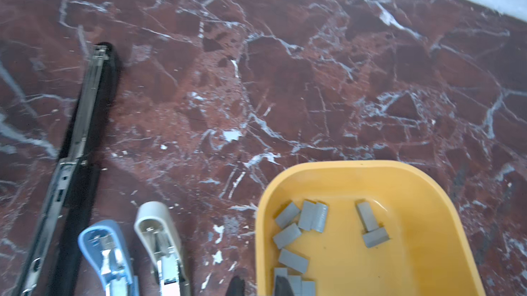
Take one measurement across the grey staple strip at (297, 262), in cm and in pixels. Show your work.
True size ≈ 2.8 cm
Opposite edges: (280, 254), (307, 267)
Size in pixels = sqrt((307 - 280)^2 + (267 - 254)^2) = 30 px
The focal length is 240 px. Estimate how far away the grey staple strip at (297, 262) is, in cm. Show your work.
Depth = focal length * true size / size in pixels = 240 * 2.8 / 30 = 22.4 cm
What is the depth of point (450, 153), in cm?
28.9
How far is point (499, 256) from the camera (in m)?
0.249
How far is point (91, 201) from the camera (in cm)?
24.6
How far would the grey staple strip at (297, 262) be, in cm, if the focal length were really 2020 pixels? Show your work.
Depth = focal length * true size / size in pixels = 2020 * 2.8 / 30 = 188.5 cm
